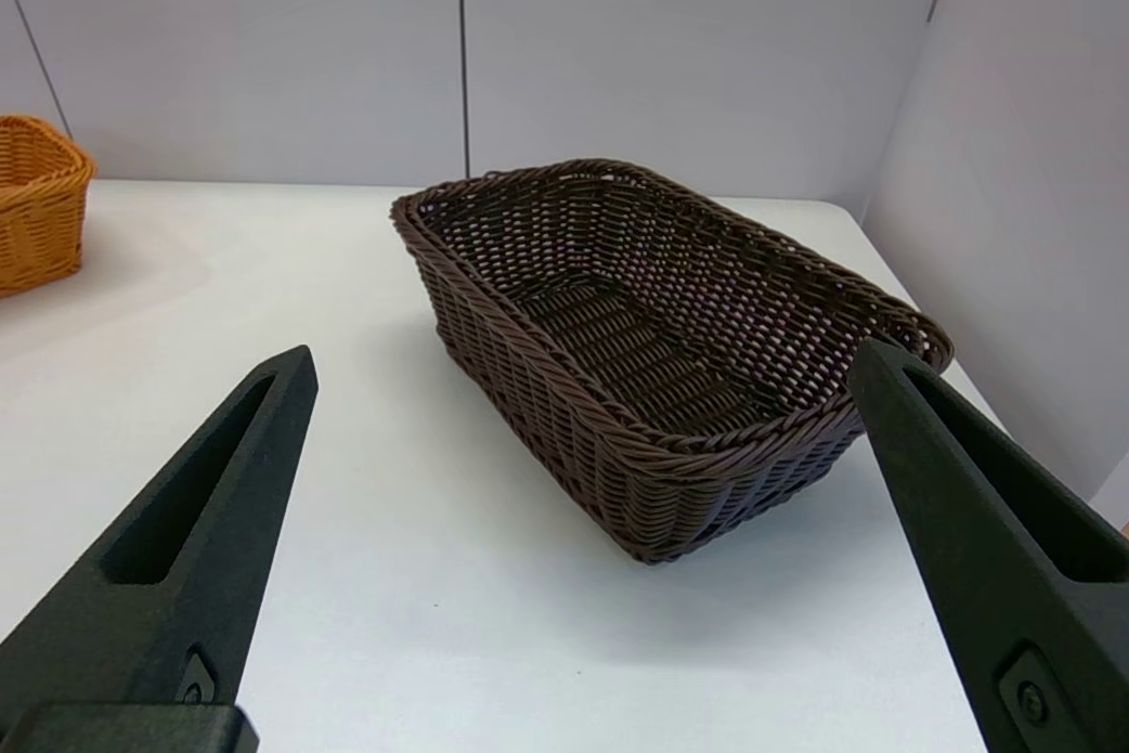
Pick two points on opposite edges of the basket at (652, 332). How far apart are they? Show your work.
Actual size ≈ 19.0 cm
Edges: (511, 426), (744, 218)
Apparent size = sqrt((744 - 511)^2 + (426 - 218)^2) = 312 px
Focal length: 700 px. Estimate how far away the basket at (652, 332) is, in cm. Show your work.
Distance from the camera = focal length * actual size / apparent size = 700 * 19.0 / 312 = 42.6 cm
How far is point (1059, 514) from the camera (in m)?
0.086
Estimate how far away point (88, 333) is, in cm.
48.5
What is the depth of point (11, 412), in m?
0.419
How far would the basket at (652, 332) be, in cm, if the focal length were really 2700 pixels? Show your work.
Distance from the camera = focal length * actual size / apparent size = 2700 * 19.0 / 312 = 164.4 cm
